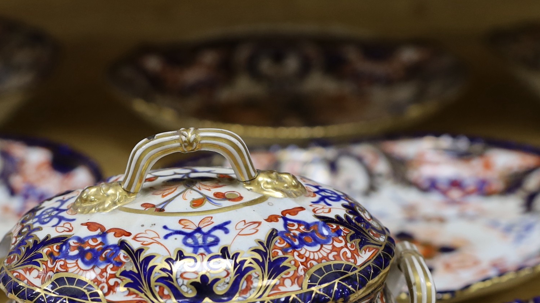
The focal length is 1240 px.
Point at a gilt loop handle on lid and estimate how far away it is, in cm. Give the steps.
Location: (185, 144)
Edge pixels: (76, 199), (293, 175)
Size in pixels = sqrt((293 - 76)**2 + (199 - 175)**2) = 218 px
True size ~ 9.5 cm
Distance = focal length * true size / size in pixels = 1240 * 9.5 / 218 = 54.0 cm
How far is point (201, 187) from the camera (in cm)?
54.6
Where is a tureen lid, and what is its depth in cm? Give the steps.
Location: (195, 248)
Edge pixels: (7, 254), (391, 239)
Size in pixels = sqrt((391 - 7)**2 + (254 - 239)**2) = 384 px
True size ~ 16.1 cm
Distance = focal length * true size / size in pixels = 1240 * 16.1 / 384 = 52.0 cm
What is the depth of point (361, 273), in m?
0.519
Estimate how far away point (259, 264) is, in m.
0.507
